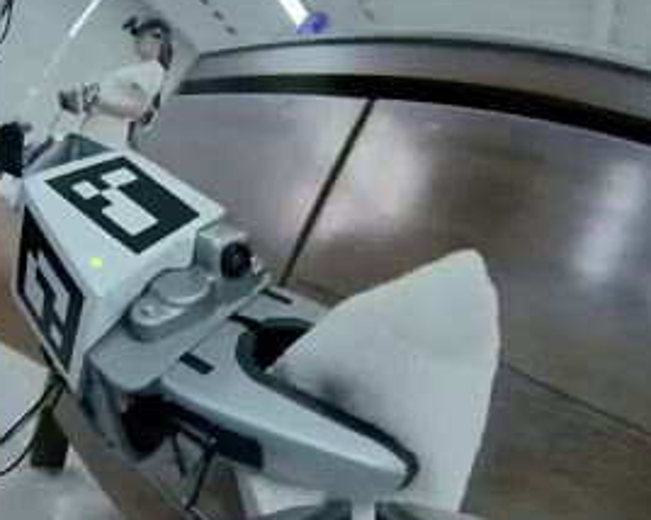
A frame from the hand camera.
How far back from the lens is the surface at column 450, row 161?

305 millimeters

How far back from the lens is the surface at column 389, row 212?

316 millimeters

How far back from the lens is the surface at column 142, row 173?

172 millimeters

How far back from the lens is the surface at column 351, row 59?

399 millimeters

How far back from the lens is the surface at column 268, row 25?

3744 millimeters

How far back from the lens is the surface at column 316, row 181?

368 millimeters

